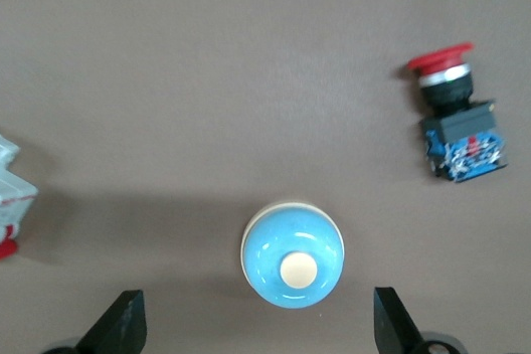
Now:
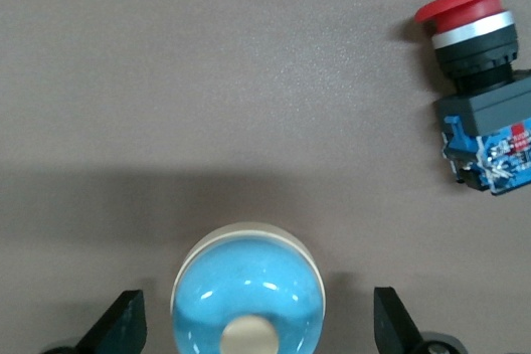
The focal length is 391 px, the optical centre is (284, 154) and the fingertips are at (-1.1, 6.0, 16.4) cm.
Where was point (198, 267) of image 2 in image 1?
[260, 226]
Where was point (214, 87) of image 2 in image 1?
[272, 107]
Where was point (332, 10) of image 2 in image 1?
[352, 57]
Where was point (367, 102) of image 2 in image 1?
[374, 120]
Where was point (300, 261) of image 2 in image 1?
[327, 224]
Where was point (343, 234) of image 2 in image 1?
[356, 209]
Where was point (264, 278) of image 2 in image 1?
[306, 231]
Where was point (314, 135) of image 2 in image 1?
[338, 141]
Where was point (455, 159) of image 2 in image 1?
[434, 160]
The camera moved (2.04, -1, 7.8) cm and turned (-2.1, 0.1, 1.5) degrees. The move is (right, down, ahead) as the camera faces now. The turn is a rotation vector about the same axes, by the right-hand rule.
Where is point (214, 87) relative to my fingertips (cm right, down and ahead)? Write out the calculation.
Same point in image 1: (272, 107)
Lens distortion: small
Without the rotation = (272, 107) rotated by (2.1, -0.1, -1.5) degrees = (270, 93)
Shift in x = 270 - 214 = 56 px
Pixels from centre = 270 - 284 = -14 px
Depth = (focal length · move right - pixels from centre · move ahead) / shift = (391 · 2.04 - (-14) · 7.8) / 56 = (797.64 - (-109.2)) / 56 = 906.84 / 56 = 16.2 cm
Right of the camera = (x - centre x) · depth / focal length = (214 - 284) · 16.2 / 391 = -2.9 cm
Down from the camera = (y - centre y) · depth / focal length = (87 - 154) · 16.2 / 391 = -2.8 cm
From the fingertips = (right, down, depth) - fingertips = (-2.9, -2.8, 16.2) - (-1.1, 6.0, 16.4) = (-1.8, -8.8, -0.2) cm
Between the fingers? no
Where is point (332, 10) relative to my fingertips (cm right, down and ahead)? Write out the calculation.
Same point in image 1: (352, 57)
Lens distortion: small
Without the rotation = (352, 57) rotated by (2.1, -0.1, -1.5) degrees = (349, 40)
Shift in y = 40 - 10 = 30 px
Pixels from centre = 40 - 154 = -114 px
Depth = (focal length · move down - pixels from centre · move ahead) / shift = (391 · (-1) - (-114) · 7.8) / 30 = (-391 - (-889.2)) / 30 = 498.2 / 30 = 16.6 cm
Right of the camera = (x - centre x) · depth / focal length = (332 - 284) · 16.6 / 391 = 2.0 cm
Down from the camera = (y - centre y) · depth / focal length = (10 - 154) · 16.6 / 391 = -6.1 cm
From the fingertips = (right, down, depth) - fingertips = (2.0, -6.1, 16.6) - (-1.1, 6.0, 16.4) = (3.1, -12.1, 0.2) cm
Between the fingers? no
